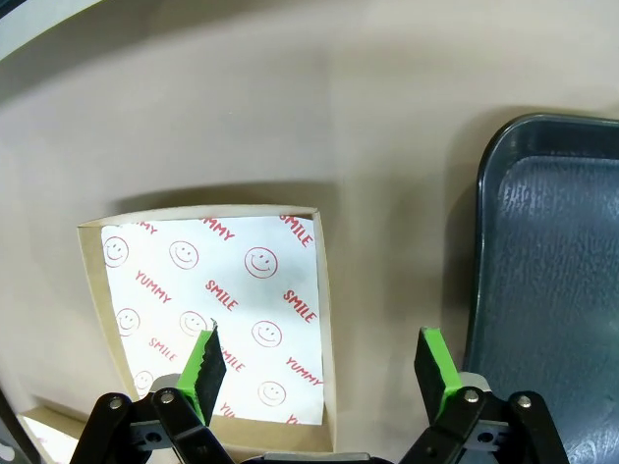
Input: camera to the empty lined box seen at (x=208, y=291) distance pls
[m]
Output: 0.194 m
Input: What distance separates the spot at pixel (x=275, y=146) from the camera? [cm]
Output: 16.7 cm
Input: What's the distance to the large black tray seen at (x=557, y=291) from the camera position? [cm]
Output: 16.0 cm
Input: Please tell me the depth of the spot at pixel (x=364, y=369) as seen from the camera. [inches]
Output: 7.6 in
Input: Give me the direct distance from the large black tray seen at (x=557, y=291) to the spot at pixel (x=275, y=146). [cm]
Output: 16.9 cm
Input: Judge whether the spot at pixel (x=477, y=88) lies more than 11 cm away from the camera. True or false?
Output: true
